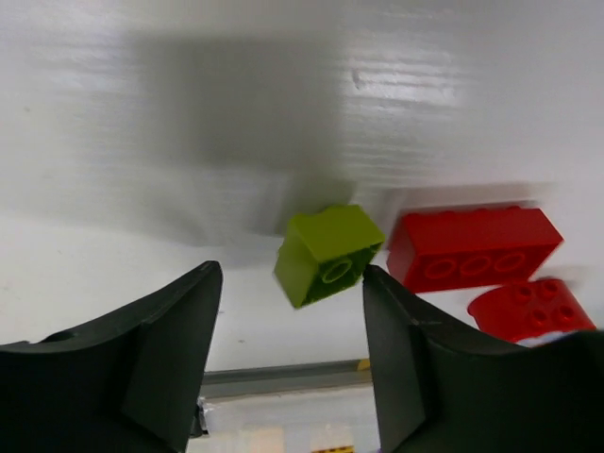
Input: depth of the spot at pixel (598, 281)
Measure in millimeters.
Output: 237 millimeters
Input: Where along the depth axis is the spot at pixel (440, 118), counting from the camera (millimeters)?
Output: 123 millimeters
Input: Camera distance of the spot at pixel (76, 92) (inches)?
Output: 3.9 inches
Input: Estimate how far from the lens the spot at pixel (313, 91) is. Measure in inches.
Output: 4.3 inches
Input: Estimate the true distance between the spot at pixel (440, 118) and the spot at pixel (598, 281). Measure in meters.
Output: 0.197 meters
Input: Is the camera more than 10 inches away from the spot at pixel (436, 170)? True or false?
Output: false
